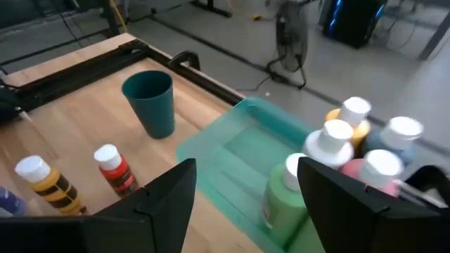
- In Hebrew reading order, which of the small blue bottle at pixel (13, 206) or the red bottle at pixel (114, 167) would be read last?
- The small blue bottle.
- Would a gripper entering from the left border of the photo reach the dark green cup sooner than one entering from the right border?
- Yes.
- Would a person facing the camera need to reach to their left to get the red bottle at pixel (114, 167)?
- No.
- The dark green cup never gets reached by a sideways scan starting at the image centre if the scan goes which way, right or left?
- Right.
